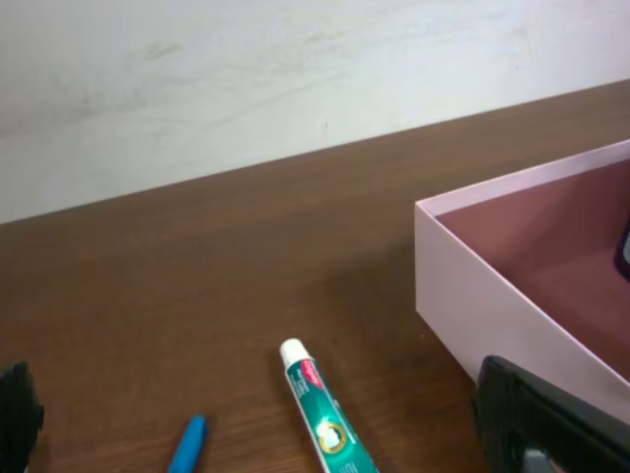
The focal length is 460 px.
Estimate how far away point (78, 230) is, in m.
0.552
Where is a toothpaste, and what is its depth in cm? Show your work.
Position in the image: (340, 451)
Opposite edges: (306, 422), (337, 404)
Size in pixels = sqrt((337 - 306)^2 + (422 - 404)^2) = 36 px
Real size: about 2.0 cm
Depth = focal length * real size / size in pixels = 460 * 2.0 / 36 = 25.6 cm
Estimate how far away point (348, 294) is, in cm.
36.4
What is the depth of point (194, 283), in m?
0.415
